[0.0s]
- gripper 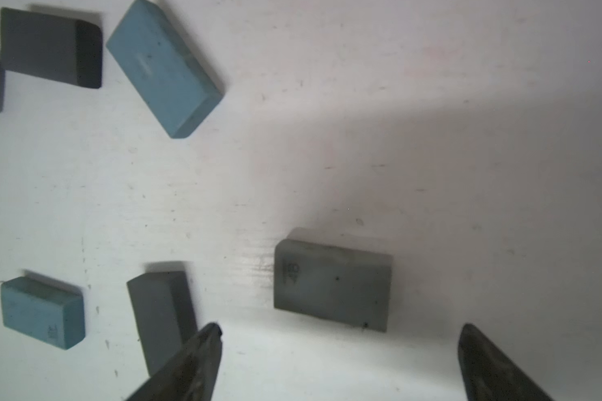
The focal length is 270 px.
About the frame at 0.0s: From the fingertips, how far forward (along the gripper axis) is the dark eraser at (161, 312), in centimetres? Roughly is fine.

Roughly 2 centimetres

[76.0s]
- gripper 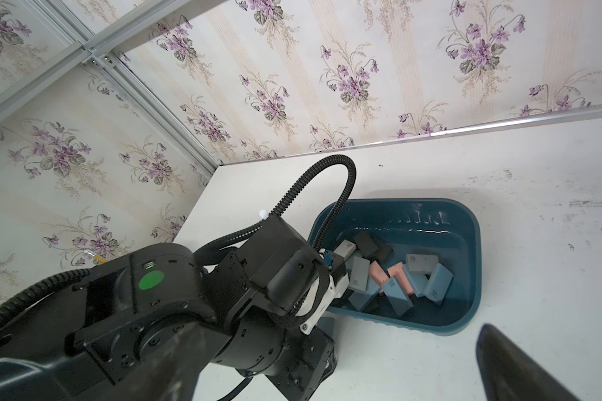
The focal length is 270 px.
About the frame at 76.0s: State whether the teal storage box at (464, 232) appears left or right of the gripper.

Right

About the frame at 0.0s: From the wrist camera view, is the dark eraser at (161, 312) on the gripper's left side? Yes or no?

Yes

